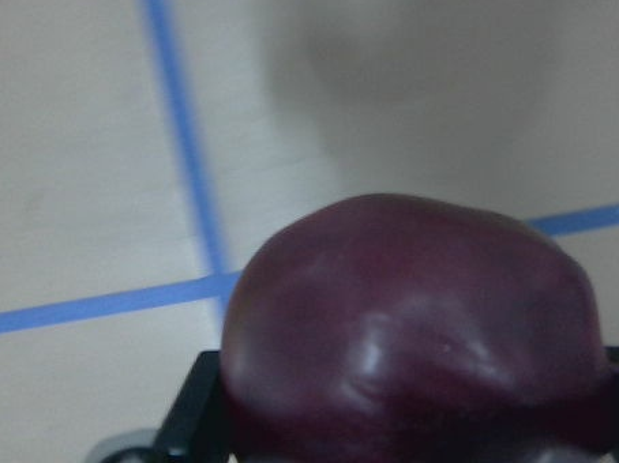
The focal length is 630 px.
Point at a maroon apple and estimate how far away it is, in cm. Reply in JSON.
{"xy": [404, 330], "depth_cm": 12.7}
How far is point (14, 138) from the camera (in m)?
0.26
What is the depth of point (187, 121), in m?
0.26
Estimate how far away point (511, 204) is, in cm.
27.2
